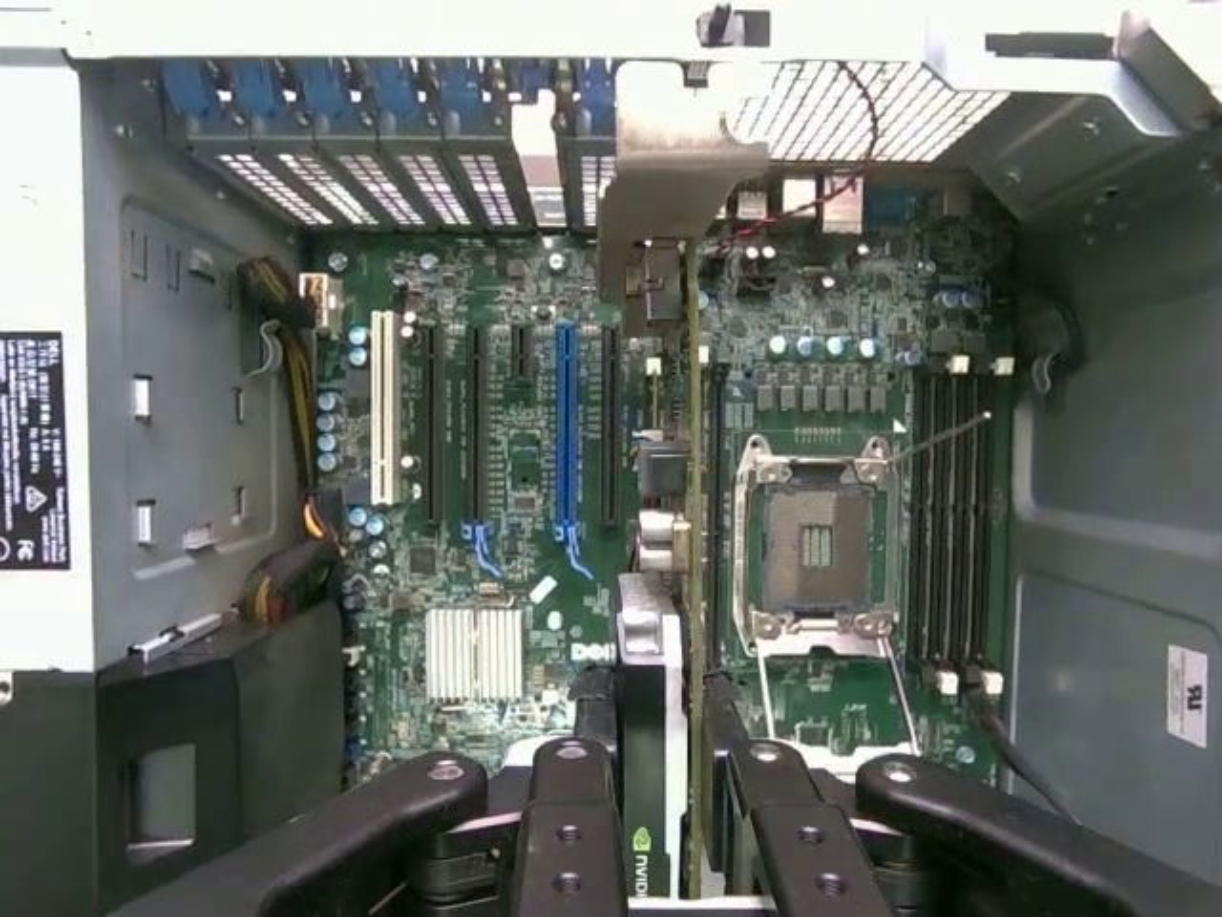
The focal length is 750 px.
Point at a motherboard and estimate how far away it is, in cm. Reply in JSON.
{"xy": [503, 457], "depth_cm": 34.6}
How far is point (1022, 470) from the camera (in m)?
0.345
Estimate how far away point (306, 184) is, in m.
0.276
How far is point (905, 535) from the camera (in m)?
0.350
